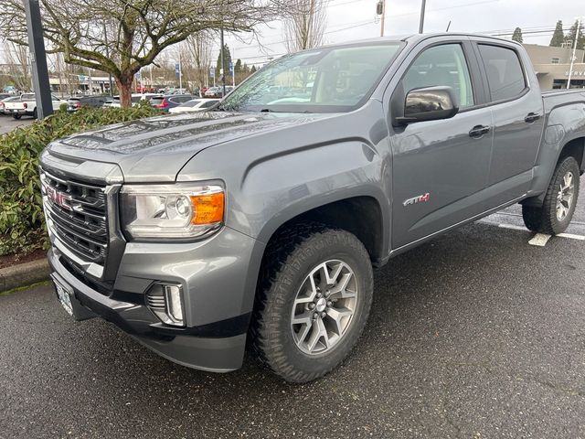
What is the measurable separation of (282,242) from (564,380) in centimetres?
172

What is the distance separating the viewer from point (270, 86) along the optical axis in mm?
3504

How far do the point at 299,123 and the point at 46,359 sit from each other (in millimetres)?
2069

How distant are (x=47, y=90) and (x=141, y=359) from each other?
17.6 feet

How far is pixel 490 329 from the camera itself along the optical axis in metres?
3.04

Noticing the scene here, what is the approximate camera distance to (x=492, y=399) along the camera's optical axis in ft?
7.70

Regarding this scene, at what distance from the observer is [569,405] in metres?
2.29

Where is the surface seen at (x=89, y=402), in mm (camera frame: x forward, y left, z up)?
(2375, 1052, -948)

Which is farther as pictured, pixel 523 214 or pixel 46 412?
pixel 523 214

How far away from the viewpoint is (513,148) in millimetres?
3684

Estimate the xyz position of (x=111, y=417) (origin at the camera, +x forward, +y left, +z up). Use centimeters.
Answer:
(226, 89, -97)

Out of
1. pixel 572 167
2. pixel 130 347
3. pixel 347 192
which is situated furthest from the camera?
pixel 572 167

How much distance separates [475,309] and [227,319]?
6.84ft

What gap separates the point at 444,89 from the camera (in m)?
2.63

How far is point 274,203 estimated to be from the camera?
2.04 meters

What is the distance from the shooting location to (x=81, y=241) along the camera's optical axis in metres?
2.23

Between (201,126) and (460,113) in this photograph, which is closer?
(201,126)

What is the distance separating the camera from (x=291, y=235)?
2.32 m

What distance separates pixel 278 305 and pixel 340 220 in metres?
0.79

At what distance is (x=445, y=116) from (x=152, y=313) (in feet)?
6.45

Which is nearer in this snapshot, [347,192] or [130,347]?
[347,192]

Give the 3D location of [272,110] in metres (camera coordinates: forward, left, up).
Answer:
(3.03, 0.13, 0.72)

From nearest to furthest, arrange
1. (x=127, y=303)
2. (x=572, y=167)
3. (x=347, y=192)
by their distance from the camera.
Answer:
(x=127, y=303), (x=347, y=192), (x=572, y=167)
